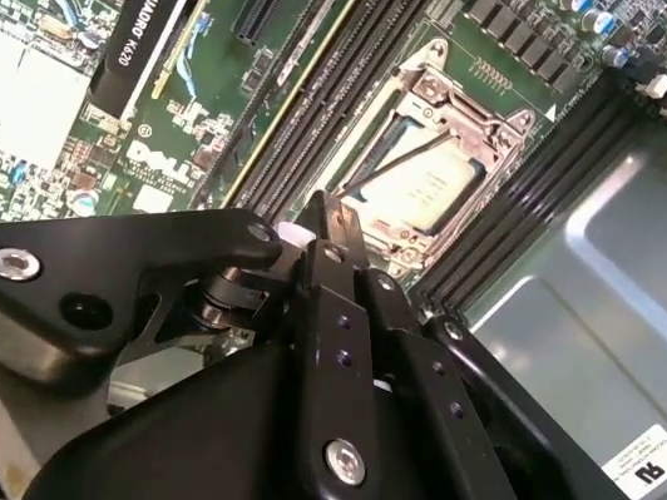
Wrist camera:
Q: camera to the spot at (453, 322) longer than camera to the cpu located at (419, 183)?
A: Nope
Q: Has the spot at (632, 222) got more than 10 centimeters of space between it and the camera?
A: Yep
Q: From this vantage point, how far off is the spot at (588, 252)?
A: ~25.0 centimeters
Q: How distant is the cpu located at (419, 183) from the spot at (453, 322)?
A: ~11.1 centimeters
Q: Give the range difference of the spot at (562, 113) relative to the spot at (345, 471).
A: ~16.7 centimeters
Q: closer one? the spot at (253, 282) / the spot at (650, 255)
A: The spot at (253, 282)
